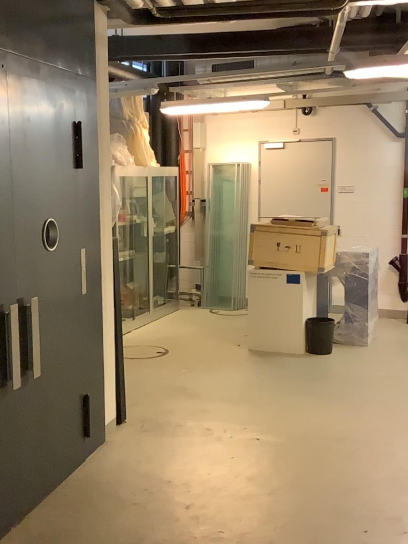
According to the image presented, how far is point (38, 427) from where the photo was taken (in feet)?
14.5

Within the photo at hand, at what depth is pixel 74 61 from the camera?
2.26m

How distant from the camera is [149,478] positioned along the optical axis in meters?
4.73

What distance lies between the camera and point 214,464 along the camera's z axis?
4.96 m
